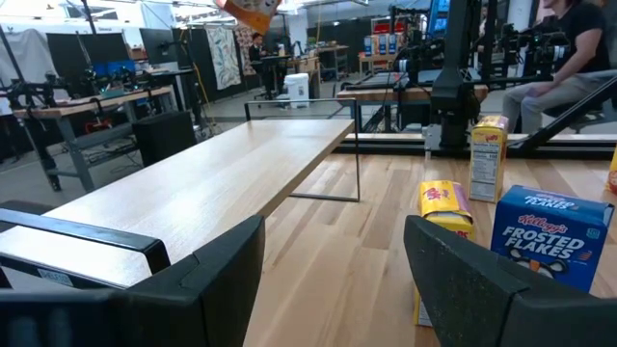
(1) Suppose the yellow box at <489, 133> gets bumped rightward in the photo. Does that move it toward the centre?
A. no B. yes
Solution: A.
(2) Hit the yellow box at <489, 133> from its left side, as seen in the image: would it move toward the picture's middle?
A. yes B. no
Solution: B.
